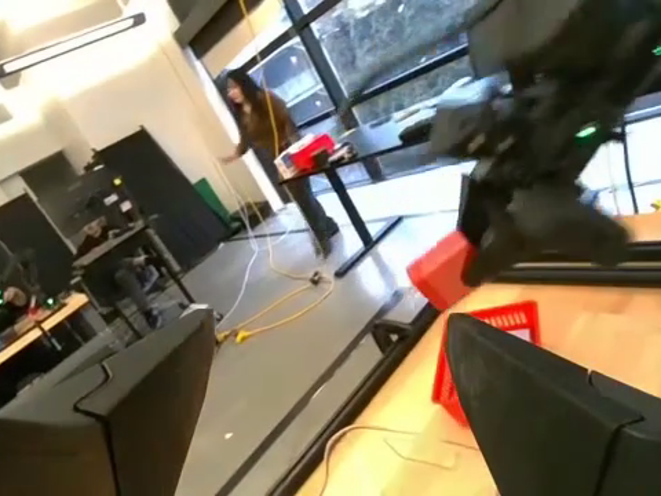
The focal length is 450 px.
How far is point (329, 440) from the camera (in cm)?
58.3
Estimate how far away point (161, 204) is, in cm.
489.0
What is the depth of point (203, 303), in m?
4.106
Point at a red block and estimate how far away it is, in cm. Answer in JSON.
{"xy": [437, 269], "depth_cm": 35.6}
